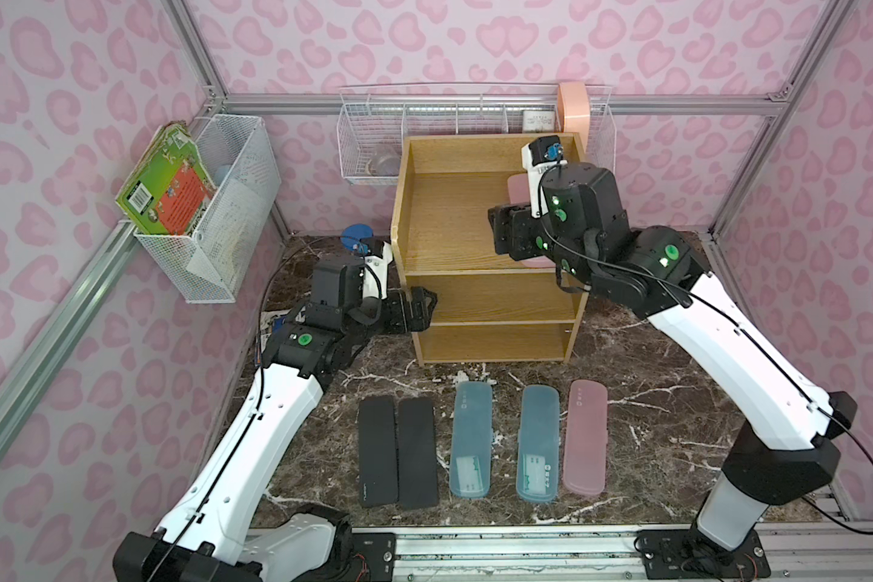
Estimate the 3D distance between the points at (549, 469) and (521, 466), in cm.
5.2
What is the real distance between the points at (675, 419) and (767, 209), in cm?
56.0
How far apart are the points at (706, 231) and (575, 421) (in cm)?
70.2
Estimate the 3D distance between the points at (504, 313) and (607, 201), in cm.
45.4
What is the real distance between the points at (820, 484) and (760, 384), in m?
0.099
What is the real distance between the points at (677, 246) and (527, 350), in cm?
58.1
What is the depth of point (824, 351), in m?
0.914
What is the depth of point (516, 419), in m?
0.903
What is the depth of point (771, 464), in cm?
43.8
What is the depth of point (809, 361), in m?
0.959
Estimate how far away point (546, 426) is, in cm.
88.4
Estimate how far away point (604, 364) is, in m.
0.980
